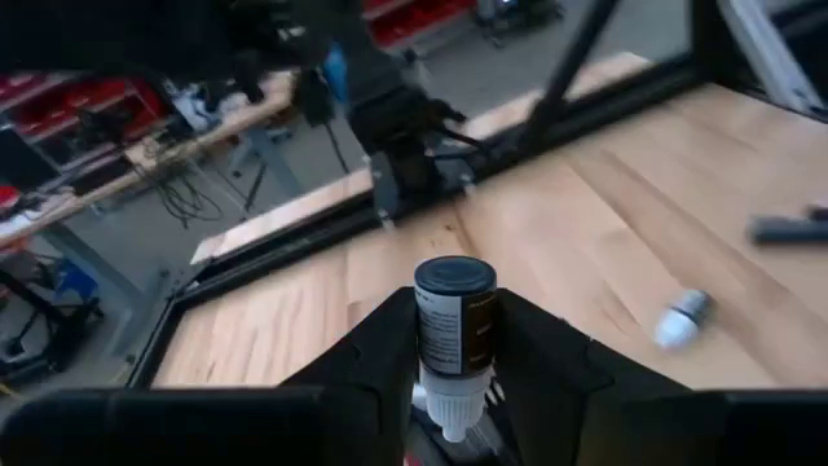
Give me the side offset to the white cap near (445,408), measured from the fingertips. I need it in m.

Left by 0.003m

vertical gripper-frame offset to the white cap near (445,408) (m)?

Down by 0.019m

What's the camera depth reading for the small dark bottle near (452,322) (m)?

Approx. 0.092m

